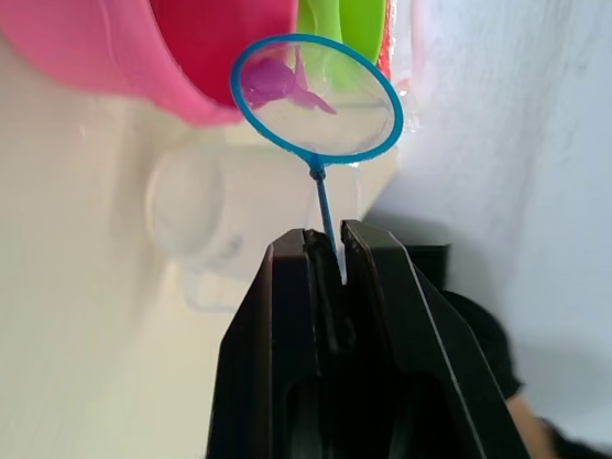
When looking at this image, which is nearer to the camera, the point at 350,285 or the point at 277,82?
the point at 350,285

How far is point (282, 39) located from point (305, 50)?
11mm

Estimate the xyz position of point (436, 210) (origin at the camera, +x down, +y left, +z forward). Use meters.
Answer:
(-0.038, -0.262, 0.873)

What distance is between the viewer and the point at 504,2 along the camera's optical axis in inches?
25.28

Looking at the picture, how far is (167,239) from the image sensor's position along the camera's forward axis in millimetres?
273

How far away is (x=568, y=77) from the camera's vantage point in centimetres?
67.1

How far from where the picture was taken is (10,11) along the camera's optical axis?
151mm

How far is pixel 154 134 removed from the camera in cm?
25.2

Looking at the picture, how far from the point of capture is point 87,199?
222 mm

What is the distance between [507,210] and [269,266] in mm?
841

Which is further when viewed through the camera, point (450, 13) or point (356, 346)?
point (450, 13)

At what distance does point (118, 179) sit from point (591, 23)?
27.88 inches

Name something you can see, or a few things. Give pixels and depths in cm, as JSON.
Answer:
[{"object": "pink fish", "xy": [273, 80], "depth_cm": 17.1}]

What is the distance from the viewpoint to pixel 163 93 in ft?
0.489

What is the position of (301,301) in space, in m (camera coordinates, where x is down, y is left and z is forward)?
(0.011, 0.001, 0.065)

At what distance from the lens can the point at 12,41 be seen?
6.45 inches

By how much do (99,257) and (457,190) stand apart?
28.66 inches

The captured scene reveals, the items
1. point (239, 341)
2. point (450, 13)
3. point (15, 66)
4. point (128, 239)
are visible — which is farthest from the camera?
point (450, 13)
